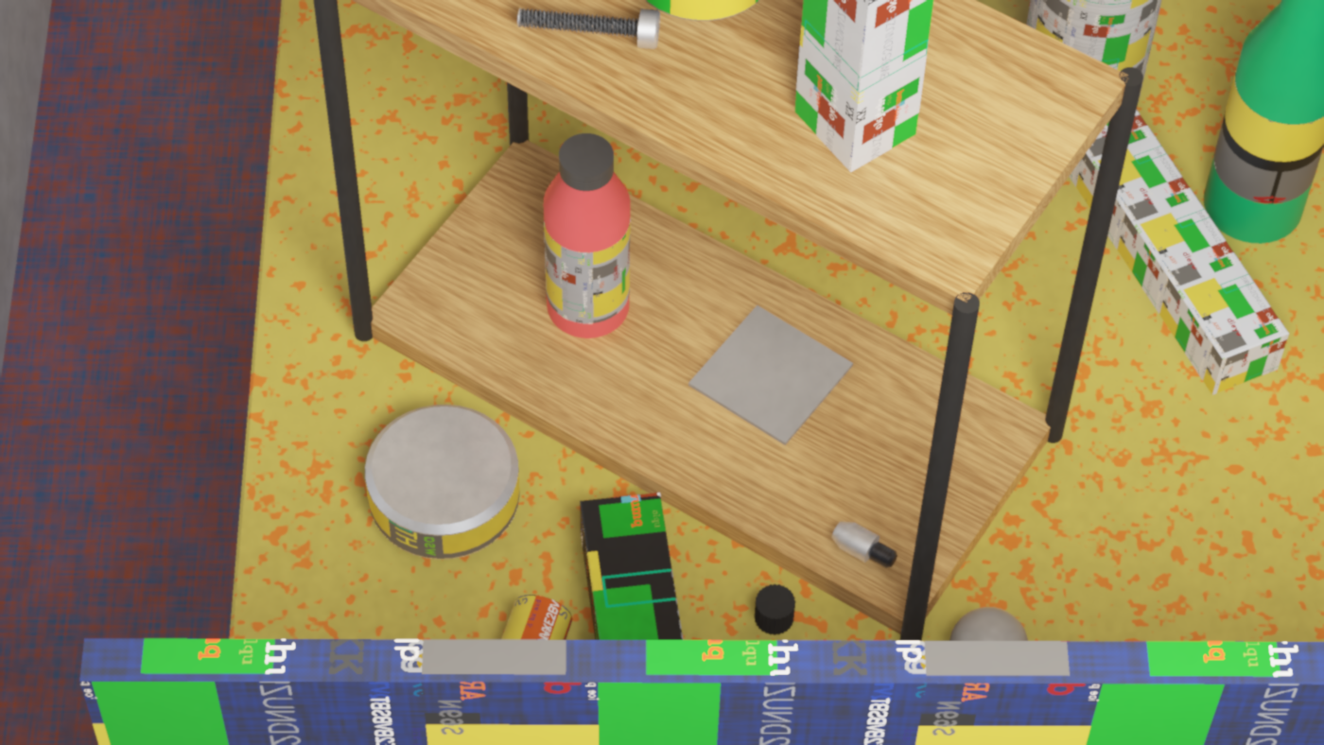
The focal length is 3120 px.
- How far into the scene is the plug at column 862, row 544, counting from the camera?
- 1.71 meters.
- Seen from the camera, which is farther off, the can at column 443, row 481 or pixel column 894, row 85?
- The can at column 443, row 481.
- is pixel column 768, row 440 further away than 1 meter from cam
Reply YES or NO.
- YES.
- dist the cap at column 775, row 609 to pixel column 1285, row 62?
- 0.42 meters.
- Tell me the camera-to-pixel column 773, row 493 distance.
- 1.74 meters.
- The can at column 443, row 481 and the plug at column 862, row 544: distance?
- 0.23 meters.
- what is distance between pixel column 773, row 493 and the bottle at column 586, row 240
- 0.18 meters.
